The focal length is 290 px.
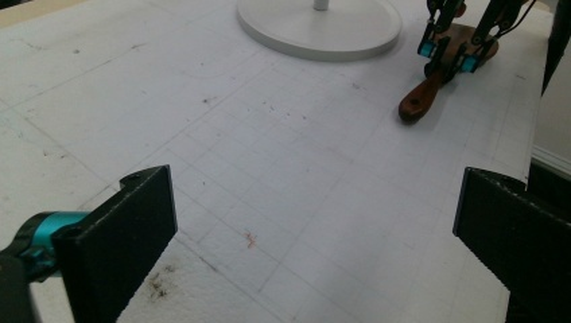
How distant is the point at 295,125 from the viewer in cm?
25.2

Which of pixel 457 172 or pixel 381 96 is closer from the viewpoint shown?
pixel 457 172

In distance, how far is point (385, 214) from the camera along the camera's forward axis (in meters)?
0.203

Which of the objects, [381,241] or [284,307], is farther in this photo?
[381,241]

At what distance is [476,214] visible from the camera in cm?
7.8

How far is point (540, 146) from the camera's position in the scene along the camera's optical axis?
1130 mm

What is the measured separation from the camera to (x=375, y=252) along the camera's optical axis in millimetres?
185

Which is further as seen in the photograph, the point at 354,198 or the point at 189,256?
the point at 354,198

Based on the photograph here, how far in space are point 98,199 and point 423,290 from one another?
212 mm

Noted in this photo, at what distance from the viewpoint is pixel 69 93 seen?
254 mm

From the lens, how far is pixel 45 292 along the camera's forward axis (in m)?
0.152

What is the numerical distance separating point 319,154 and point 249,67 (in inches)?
5.09

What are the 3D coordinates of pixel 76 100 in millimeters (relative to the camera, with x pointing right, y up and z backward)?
(-180, 53, -250)

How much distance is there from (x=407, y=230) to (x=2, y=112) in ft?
1.062

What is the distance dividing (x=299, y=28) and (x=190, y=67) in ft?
0.446

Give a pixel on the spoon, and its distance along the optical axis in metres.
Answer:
(420, 101), 0.266 metres

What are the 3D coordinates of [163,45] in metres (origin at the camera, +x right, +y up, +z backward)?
(-0.132, 0.126, -0.315)

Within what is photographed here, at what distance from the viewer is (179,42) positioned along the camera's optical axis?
32.1 centimetres
